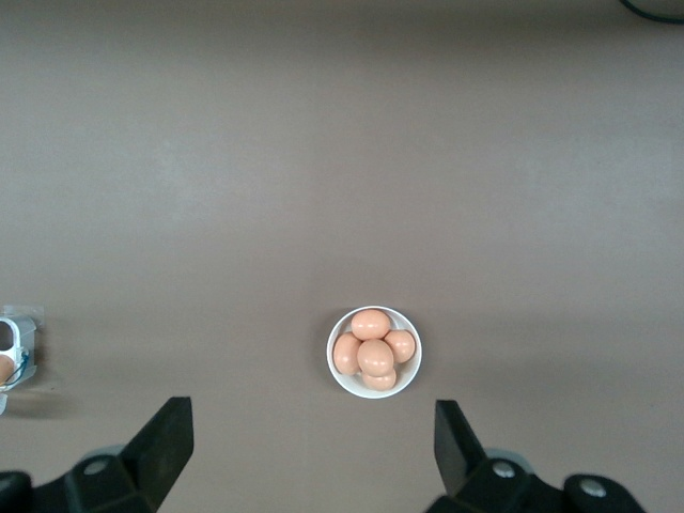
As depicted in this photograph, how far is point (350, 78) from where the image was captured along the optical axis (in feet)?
1.77

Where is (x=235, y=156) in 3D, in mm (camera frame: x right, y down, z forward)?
(-145, -135, 550)

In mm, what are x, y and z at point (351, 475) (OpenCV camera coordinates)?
(9, 303, 575)

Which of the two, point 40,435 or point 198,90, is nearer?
point 198,90

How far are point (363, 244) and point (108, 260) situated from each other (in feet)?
1.15

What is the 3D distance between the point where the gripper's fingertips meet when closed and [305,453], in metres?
0.47

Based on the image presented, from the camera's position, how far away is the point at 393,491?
1.883 ft

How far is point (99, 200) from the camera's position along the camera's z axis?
56.0 centimetres

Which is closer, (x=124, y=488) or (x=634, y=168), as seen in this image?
(x=124, y=488)

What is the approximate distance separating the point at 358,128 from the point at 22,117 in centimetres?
45.4

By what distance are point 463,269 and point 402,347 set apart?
134 mm

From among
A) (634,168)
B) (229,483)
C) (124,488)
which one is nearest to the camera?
(124,488)

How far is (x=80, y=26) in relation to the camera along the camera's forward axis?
1.786 feet

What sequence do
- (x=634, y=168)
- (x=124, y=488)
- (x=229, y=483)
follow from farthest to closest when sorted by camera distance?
(x=229, y=483), (x=634, y=168), (x=124, y=488)

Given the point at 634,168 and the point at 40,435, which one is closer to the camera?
the point at 634,168

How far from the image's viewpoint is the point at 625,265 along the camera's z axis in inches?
21.45

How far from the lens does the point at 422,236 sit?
0.55 meters

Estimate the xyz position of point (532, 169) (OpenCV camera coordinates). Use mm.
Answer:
(247, -117, 540)

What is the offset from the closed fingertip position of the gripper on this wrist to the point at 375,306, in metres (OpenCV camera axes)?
(0.052, 0.004, 0.391)

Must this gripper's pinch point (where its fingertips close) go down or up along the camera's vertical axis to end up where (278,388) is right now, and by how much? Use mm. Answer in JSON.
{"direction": "down", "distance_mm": 120}

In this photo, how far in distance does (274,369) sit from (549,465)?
1.320 feet

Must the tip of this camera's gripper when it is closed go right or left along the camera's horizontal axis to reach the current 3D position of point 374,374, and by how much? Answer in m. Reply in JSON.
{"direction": "right", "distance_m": 0.047}

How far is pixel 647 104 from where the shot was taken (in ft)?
1.74

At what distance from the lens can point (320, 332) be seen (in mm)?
563

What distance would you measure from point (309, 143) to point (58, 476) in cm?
59.1

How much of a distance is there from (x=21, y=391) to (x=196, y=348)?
0.26 m

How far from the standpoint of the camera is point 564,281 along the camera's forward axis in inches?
21.60
